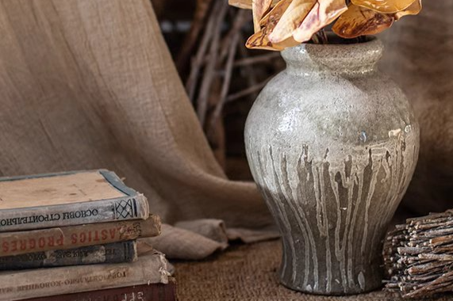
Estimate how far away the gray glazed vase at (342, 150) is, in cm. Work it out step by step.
Endpoints: (333, 36), (331, 295)
Real size ≈ 27.9 cm
Size in the image = √((333 - 331)² + (295 - 36)²) = 259 px
Focal length ≈ 2330 px
Distance = focal length · real size / size in the image = 2330 · 27.9 / 259 = 251.0 cm
